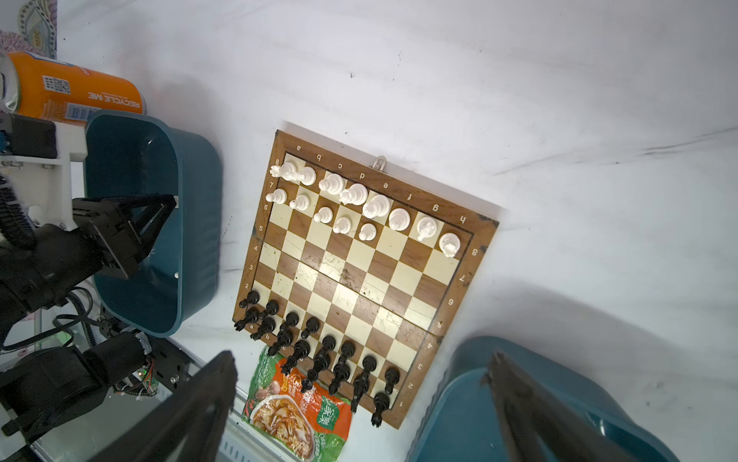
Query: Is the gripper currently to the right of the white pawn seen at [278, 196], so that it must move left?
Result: yes
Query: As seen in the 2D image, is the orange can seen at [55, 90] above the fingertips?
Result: yes
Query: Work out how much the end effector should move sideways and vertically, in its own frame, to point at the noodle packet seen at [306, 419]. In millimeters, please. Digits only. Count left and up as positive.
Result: [+68, -276]
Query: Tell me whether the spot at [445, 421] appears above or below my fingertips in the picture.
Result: below
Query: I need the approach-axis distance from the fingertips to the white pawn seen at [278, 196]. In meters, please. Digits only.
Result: 0.201
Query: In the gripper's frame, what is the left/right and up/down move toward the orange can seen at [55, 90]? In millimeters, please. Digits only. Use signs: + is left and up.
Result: [+317, +78]
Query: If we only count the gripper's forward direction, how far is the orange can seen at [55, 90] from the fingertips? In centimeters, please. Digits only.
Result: 23.9
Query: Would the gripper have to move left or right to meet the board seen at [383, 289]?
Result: right
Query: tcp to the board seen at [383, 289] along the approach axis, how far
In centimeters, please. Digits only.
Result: 14.6
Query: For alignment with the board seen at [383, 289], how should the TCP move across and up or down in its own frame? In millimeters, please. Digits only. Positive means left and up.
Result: [-25, -94]
